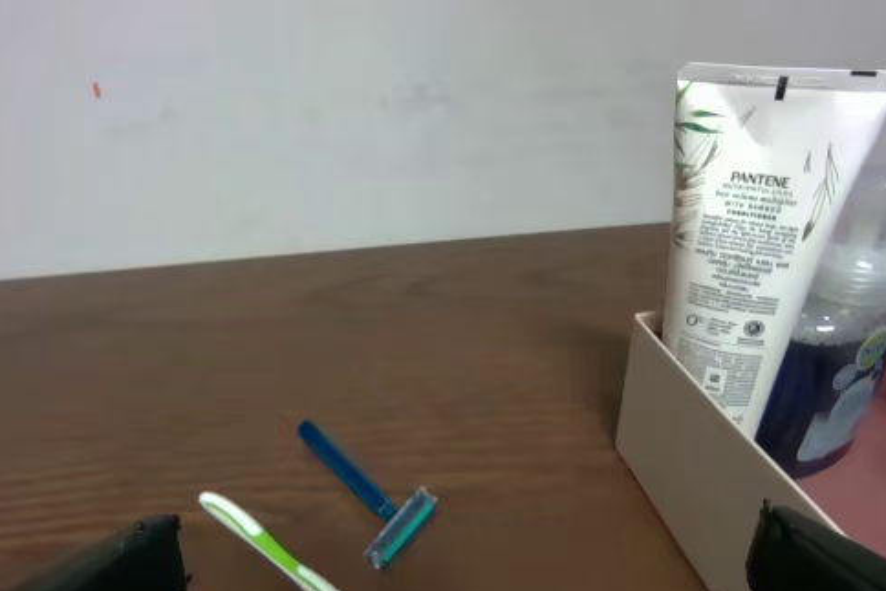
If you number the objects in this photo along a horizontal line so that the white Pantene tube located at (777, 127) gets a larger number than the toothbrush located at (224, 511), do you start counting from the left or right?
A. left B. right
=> A
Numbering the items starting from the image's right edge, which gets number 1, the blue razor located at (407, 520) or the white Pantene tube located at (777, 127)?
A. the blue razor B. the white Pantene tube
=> B
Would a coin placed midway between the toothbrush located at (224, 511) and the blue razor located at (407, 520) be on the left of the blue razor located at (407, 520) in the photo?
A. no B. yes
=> B
